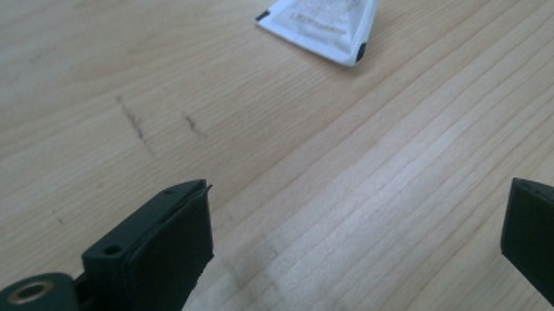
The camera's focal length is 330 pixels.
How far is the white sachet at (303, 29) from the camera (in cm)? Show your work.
True span ~ 5.6 cm
Edges: (266, 29), (371, 29)
Span in pixels = 371 - 266 = 105 px
Depth = focal length * true span / span in pixels = 330 * 5.6 / 105 = 17.6 cm
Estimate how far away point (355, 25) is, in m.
0.165
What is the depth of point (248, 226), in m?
0.130
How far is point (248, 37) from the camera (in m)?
0.175
